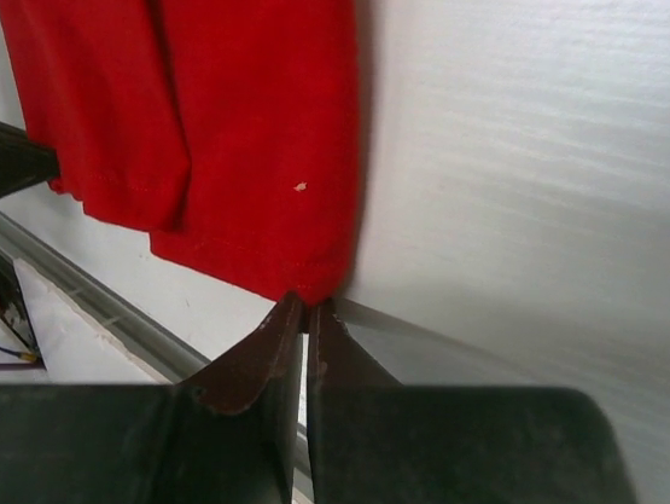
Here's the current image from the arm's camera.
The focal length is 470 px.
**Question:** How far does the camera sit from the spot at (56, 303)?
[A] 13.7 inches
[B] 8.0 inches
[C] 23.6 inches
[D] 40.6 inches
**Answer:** [A] 13.7 inches

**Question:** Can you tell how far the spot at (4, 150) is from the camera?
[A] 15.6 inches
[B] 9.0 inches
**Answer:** [B] 9.0 inches

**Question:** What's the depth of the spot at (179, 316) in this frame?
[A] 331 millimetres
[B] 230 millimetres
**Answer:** [B] 230 millimetres

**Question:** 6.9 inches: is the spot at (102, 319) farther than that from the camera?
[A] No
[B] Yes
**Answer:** [B] Yes

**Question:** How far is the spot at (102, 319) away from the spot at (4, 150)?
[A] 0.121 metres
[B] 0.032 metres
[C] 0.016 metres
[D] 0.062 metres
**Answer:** [A] 0.121 metres

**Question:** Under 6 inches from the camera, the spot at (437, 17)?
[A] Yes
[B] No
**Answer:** [A] Yes

